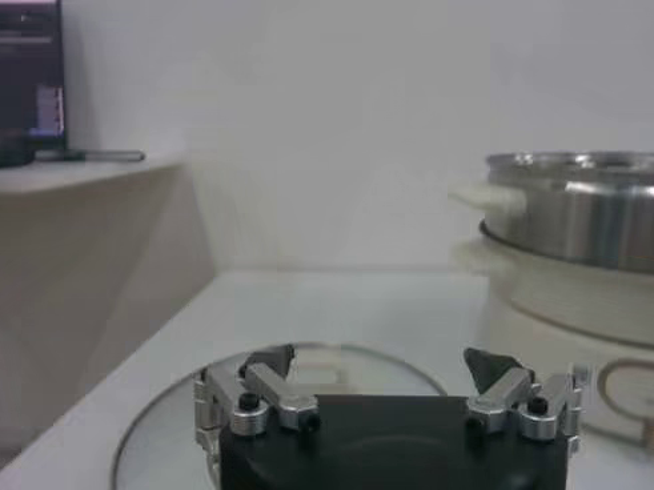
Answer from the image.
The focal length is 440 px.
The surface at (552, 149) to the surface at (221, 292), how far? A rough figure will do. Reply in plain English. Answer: I get 0.58 m.
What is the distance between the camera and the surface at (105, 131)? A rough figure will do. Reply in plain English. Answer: Looks like 0.79 m.
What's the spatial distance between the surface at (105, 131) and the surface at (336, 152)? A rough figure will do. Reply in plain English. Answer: They're about 0.40 m apart.
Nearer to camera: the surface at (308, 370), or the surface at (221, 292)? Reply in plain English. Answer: The surface at (308, 370) is closest.
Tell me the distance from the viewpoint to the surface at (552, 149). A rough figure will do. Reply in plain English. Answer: Estimated at 0.68 m.
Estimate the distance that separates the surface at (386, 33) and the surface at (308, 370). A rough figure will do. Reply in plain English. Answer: 0.52 m
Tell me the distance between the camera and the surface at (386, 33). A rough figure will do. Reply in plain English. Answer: I'd say 0.68 m.
